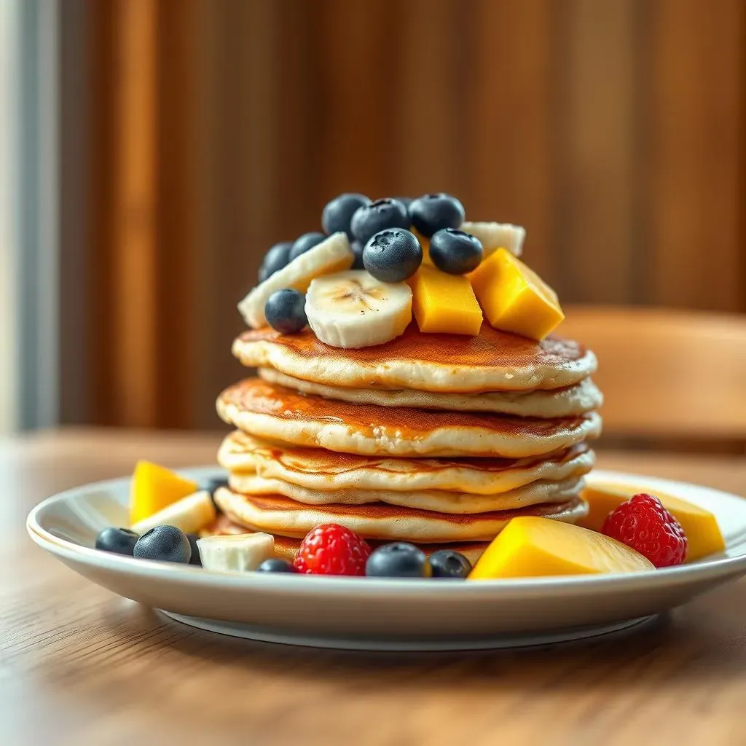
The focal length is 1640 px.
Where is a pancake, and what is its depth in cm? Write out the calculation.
Location: (393, 426)
Opposite edges: (217, 408), (596, 435)
Apparent size = sqrt((596 - 217)^2 + (435 - 408)^2) = 380 px
True size: about 10.2 cm
Distance = focal length * true size / apparent size = 1640 * 10.2 / 380 = 44.0 cm
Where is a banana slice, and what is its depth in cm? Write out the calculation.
Location: (298, 275)
Opposite edges: (241, 314), (348, 241)
Apparent size = sqrt((348 - 241)^2 + (314 - 241)^2) = 130 px
True size: about 3.8 cm
Distance = focal length * true size / apparent size = 1640 * 3.8 / 130 = 47.9 cm
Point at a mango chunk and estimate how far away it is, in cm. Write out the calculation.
Location: (554, 551)
Opposite edges: (485, 551), (652, 564)
Apparent size = sqrt((652 - 485)^2 + (564 - 551)^2) = 168 px
True size: about 4.1 cm
Distance = focal length * true size / apparent size = 1640 * 4.1 / 168 = 40.0 cm
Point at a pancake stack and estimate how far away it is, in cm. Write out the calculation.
Location: (407, 436)
Opposite edges: (222, 447), (598, 427)
Apparent size = sqrt((598 - 222)^2 + (447 - 427)^2) = 377 px
True size: about 10.2 cm
Distance = focal length * true size / apparent size = 1640 * 10.2 / 377 = 44.4 cm
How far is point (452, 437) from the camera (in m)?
0.432
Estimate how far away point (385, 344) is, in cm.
44.8
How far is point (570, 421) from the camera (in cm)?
46.1
